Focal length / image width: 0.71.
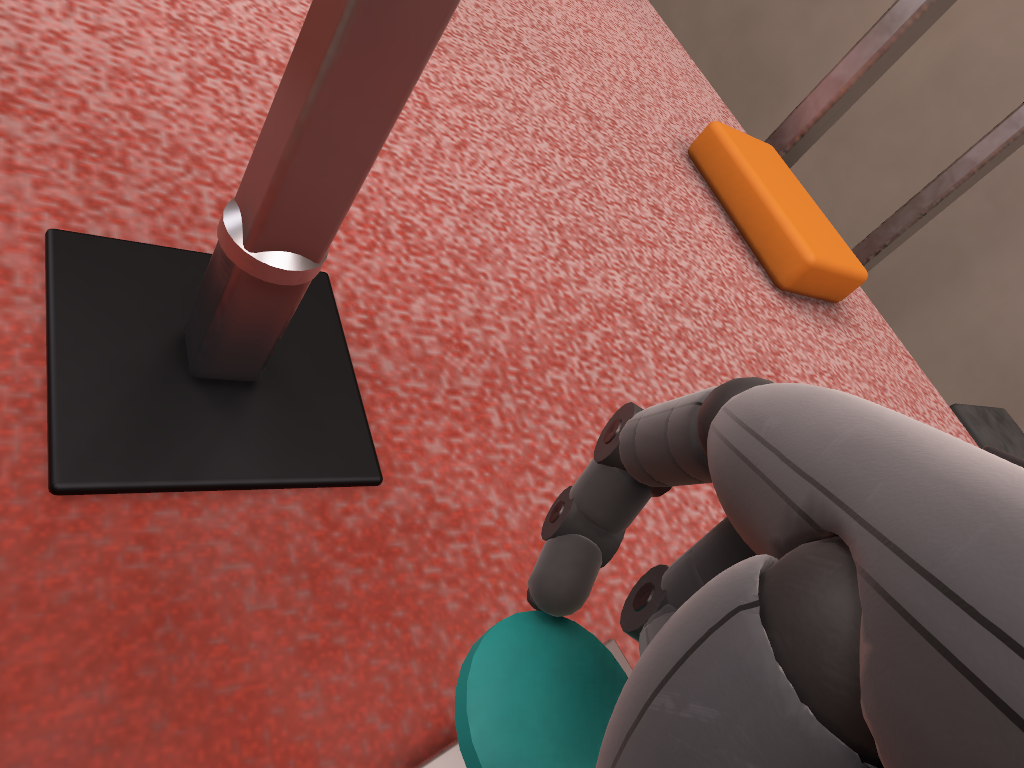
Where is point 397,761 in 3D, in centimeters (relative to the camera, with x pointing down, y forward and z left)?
(13.6, 26.5, 4.1)

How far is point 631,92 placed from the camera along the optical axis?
87.4 cm

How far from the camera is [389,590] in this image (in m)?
0.305

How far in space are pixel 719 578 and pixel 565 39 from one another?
88.0cm

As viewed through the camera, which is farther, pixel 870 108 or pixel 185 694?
pixel 870 108

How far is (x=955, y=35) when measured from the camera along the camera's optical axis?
202.3 cm

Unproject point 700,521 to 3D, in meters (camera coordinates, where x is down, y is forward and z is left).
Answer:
(0.084, 0.447, -0.115)

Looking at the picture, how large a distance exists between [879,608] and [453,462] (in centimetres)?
30.3

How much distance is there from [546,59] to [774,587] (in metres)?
0.792

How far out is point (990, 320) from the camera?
6.282 feet

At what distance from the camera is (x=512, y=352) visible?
1.465 ft

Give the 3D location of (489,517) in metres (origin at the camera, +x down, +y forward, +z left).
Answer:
(0.065, 0.358, 0.011)

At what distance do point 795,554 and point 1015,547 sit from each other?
0.025 meters

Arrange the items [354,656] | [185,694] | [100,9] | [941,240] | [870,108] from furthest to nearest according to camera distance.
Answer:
[870,108]
[941,240]
[100,9]
[354,656]
[185,694]

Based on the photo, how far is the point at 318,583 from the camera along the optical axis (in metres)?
0.290

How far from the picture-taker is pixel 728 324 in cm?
63.5

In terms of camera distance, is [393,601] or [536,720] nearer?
[536,720]

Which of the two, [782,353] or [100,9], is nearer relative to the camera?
[100,9]

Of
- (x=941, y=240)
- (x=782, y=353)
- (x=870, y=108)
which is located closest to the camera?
(x=782, y=353)

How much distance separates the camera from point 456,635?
1.015 ft

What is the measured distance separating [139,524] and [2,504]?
42 mm

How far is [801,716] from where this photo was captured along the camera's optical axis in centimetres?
7.5

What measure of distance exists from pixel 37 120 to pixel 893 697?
420 millimetres
